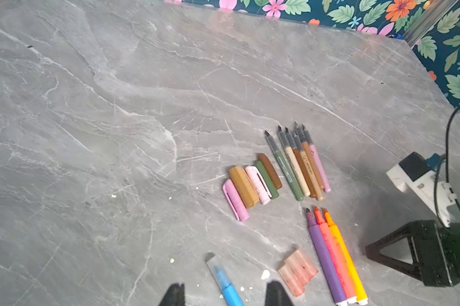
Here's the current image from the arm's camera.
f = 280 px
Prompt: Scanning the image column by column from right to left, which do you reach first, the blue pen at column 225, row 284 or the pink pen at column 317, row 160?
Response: the pink pen

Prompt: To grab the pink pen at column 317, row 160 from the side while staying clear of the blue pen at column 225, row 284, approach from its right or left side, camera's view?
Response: right

